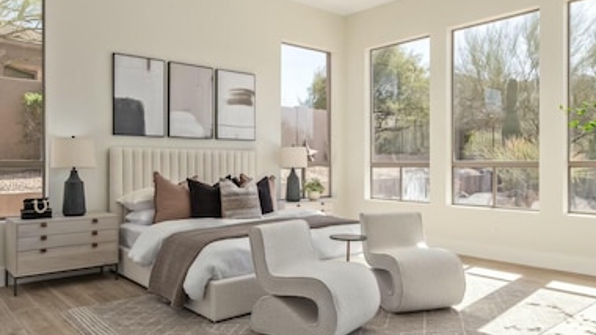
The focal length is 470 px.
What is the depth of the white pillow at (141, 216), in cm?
470.3
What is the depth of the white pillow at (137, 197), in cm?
478.5
